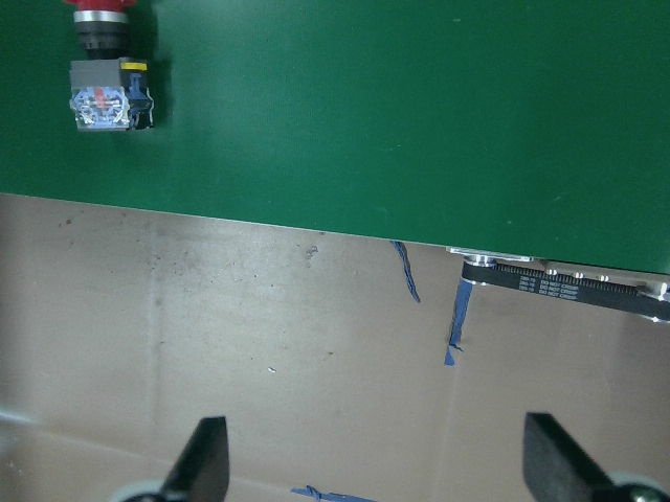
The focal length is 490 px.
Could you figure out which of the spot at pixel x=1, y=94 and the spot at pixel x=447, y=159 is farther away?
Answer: the spot at pixel x=1, y=94
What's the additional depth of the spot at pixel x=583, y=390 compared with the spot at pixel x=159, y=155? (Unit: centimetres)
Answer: roughly 5.0 cm
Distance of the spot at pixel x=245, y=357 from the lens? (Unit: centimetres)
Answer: roughly 40.5 cm
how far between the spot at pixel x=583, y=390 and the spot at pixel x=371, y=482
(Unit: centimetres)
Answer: roughly 18.4 cm
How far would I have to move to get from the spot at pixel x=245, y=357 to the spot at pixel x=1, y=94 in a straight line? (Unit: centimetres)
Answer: roughly 25.7 cm
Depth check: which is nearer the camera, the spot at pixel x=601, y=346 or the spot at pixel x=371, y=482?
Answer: the spot at pixel x=601, y=346
